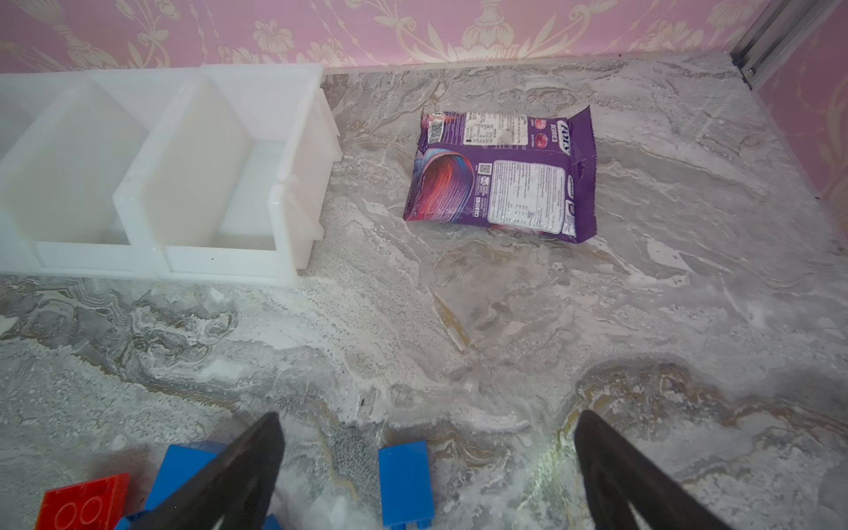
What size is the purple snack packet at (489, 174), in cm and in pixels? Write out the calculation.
True size ≈ 15.8 cm
Edges: (413, 174), (595, 174)
Size in pixels = 595 - 413 = 182 px
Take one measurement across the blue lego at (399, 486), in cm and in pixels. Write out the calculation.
True size ≈ 3.1 cm
Edges: (380, 488), (430, 484)
Size in pixels = √((430 - 380)² + (488 - 484)²) = 50 px
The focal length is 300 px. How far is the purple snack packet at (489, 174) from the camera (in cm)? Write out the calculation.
Depth = focal length × true size / size in pixels = 300 × 15.8 / 182 = 26.0 cm
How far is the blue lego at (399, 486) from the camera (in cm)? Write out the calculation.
Depth = focal length × true size / size in pixels = 300 × 3.1 / 50 = 18.6 cm
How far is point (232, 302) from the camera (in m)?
0.26
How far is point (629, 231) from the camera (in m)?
0.26
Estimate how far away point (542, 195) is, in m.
0.25
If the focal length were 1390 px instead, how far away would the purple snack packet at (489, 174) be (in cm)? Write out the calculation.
Depth = focal length × true size / size in pixels = 1390 × 15.8 / 182 = 120.7 cm
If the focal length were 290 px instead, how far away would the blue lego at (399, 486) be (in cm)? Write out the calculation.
Depth = focal length × true size / size in pixels = 290 × 3.1 / 50 = 18.0 cm
